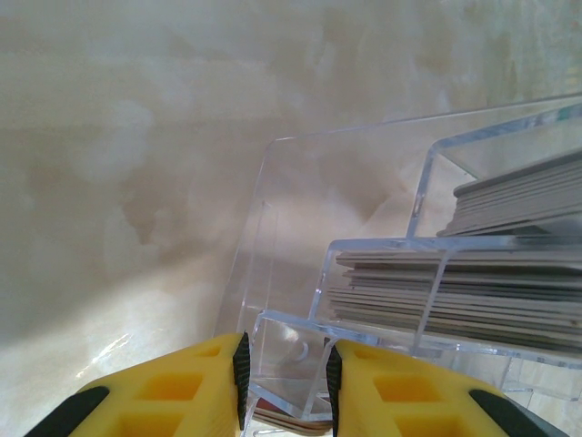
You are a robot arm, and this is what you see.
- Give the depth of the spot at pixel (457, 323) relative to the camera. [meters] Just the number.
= 0.071
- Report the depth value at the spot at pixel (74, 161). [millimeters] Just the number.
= 96
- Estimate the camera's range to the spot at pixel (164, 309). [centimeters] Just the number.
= 11.4
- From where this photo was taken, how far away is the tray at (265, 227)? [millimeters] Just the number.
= 132
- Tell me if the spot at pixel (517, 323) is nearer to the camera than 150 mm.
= yes
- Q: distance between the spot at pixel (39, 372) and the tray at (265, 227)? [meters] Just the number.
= 0.080
